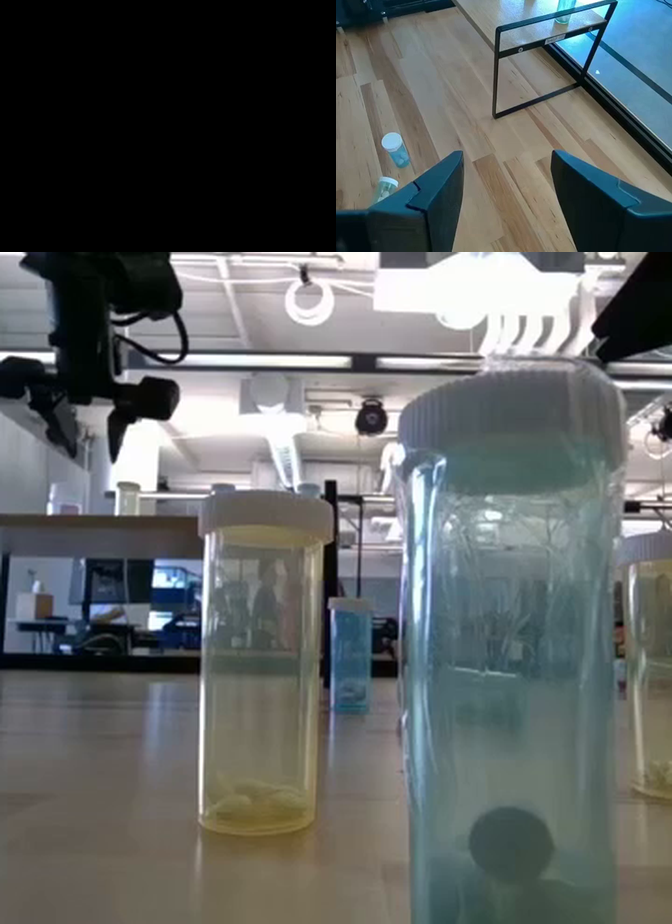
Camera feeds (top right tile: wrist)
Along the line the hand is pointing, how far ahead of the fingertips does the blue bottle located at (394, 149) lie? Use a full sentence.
Projected onto the approach axis, the distance from the fingertips to the blue bottle located at (394, 149) comes to 8 inches.

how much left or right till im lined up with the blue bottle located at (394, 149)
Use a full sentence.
With respect to the gripper tips, the lateral displacement of the blue bottle located at (394, 149) is 6 inches left.

